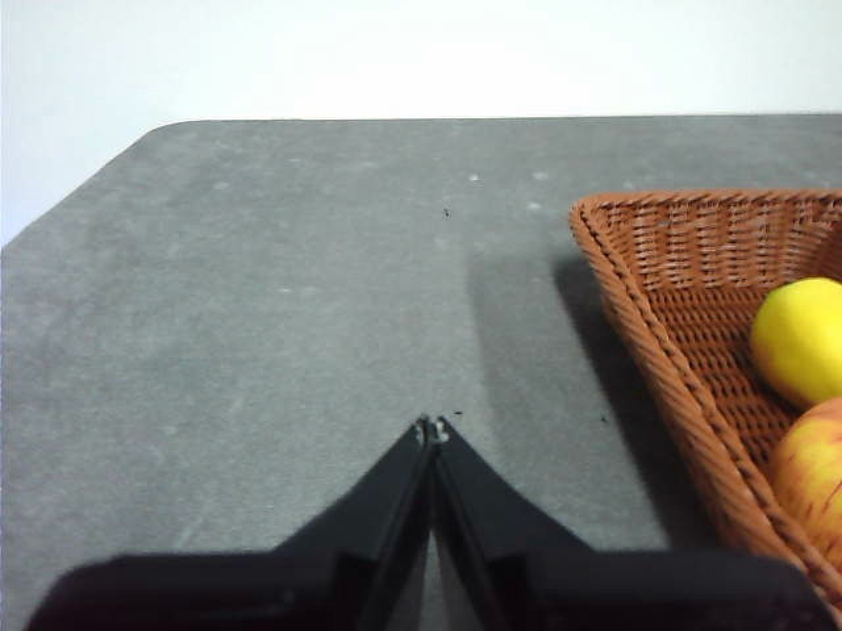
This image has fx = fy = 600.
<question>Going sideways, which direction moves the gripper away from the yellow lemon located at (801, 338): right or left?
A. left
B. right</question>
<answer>A.</answer>
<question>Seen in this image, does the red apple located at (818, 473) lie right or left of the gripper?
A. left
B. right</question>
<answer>B.</answer>
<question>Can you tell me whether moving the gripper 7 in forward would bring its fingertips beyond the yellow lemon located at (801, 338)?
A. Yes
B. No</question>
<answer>A.</answer>
